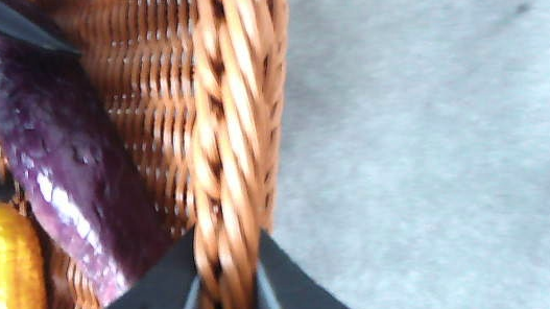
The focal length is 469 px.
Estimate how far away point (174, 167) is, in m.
0.192
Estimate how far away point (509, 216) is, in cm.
18.7
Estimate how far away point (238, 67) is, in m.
0.100
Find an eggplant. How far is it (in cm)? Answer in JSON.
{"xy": [68, 161], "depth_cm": 18.5}
